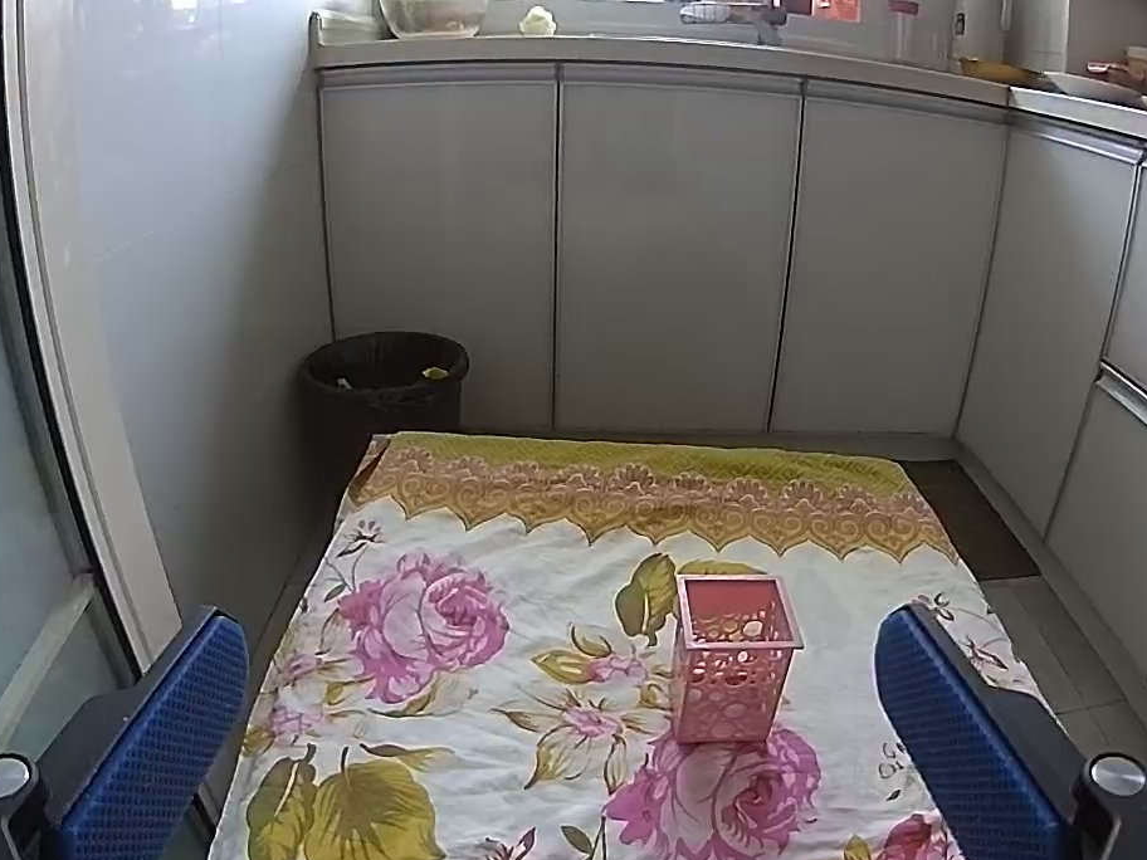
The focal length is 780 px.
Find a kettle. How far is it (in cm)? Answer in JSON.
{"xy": [981, 23], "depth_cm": 144.6}
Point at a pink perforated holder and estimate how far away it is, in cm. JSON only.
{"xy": [716, 692], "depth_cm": 48.7}
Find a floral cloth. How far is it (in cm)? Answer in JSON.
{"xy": [464, 761], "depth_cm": 48.9}
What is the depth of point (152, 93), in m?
0.672
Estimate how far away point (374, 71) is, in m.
1.157
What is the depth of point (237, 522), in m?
0.939
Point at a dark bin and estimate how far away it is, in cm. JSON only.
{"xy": [366, 402], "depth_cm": 106.2}
